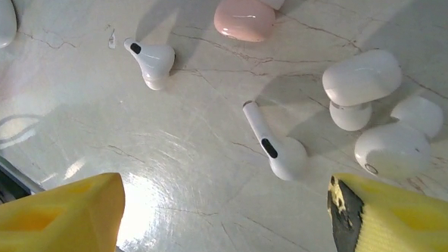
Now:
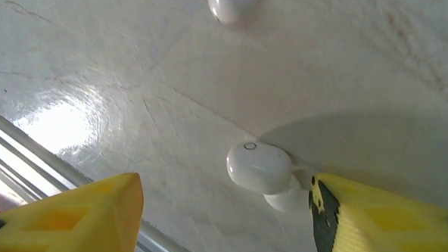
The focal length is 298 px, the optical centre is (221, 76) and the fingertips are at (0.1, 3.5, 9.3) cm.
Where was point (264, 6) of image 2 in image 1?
[311, 163]
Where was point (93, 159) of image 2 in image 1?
out of view
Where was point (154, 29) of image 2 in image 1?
[228, 173]
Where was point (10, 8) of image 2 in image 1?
[112, 151]
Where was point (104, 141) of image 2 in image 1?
out of view
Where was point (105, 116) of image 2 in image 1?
[189, 234]
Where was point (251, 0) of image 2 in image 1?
[302, 165]
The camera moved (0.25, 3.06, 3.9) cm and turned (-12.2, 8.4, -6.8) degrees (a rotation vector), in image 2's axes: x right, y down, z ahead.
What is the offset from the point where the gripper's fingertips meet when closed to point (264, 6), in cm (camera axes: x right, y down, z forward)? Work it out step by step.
In image 1: (311, 163)
Lens distortion: small
With the camera's turn undone = (311, 163) rotated by (12.2, -8.4, 6.8) degrees = (256, 102)
Parallax in y = 102 − 6 = 96 px
Pixels from centre = 102 − 76 = 26 px
Depth = (focal length × move down − pixels from centre × move ahead) ÷ parallax = (298 × 3.06 − 26 × 3.9) ÷ 96 = (911.88 − 101.4) ÷ 96 = 810.48 ÷ 96 = 8.4 cm
Right of the camera = (x − centre x) × depth ÷ focal length = (264 − 221) × 8.4 ÷ 298 = 1.2 cm
Down from the camera = (y − centre y) × depth ÷ focal length = (6 − 76) × 8.4 ÷ 298 = -2.0 cm
From the fingertips = (right, down, depth) − fingertips = (1.2, -2.0, 8.4) − (0.1, 3.5, 9.3) = (1.1, -5.5, -0.9) cm
Is that point where the fingertips would close? no
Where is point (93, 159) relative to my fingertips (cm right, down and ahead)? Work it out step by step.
In image 1: out of view, so can't triangulate
Depth by eye ≈ 16.3 cm
Right of the camera = (x − centre x) × depth ÷ focal length = (93 − 221) × 16.3 ÷ 298 = -7.0 cm
Down from the camera = (y − centre y) × depth ÷ focal length = (159 − 76) × 16.3 ÷ 298 = 4.5 cm
From the fingertips = (right, down, depth) − fingertips = (-7.0, 4.5, 16.3) − (0.1, 3.5, 9.3) = (-7.1, 1.0, 7.0) cm
Is that point where the fingertips would close? no
